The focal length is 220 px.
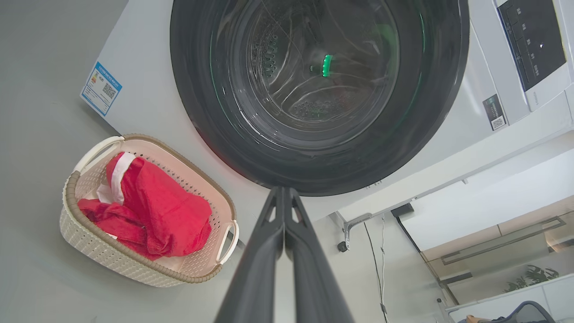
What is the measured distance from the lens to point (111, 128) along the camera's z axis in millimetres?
497

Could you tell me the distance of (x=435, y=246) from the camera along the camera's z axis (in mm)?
3169

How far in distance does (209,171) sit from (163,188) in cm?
11.9

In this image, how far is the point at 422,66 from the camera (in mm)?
326

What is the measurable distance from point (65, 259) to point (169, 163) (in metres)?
0.231

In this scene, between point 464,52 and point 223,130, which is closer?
point 464,52

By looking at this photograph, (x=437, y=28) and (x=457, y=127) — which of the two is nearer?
(x=437, y=28)

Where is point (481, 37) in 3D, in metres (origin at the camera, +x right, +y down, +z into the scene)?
(0.304, -0.211, 0.323)

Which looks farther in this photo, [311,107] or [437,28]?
[311,107]

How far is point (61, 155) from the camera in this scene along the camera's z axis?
0.380 metres

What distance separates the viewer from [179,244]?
406 millimetres

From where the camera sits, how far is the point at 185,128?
459mm

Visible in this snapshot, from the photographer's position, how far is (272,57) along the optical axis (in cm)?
41.7

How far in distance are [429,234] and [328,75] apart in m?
3.501

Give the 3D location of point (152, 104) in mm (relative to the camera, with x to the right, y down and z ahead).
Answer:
(-284, -140, 445)

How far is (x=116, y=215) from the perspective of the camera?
0.364 meters

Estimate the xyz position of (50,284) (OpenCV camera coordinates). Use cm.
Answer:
(-35.9, 17.2, 30.1)

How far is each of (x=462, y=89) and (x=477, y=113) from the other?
58 millimetres

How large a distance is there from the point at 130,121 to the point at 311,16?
43.4 cm

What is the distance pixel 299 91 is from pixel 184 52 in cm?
21.8

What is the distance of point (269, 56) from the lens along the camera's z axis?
1.367ft
